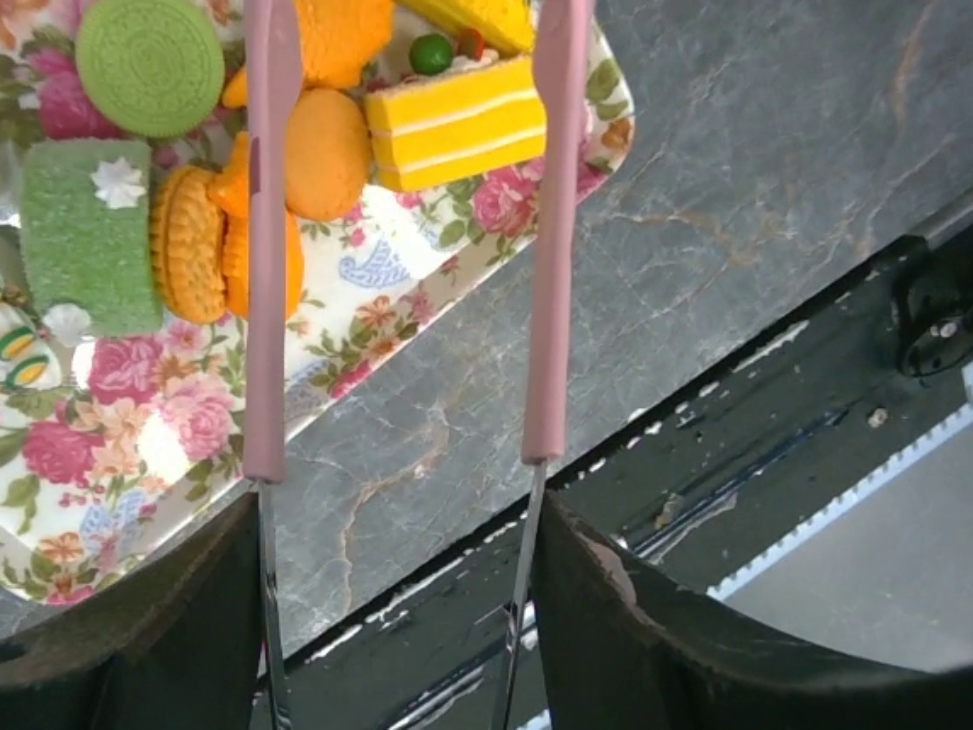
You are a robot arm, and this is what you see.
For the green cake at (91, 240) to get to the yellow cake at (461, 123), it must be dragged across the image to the right.
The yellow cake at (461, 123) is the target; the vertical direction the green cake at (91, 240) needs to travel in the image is up.
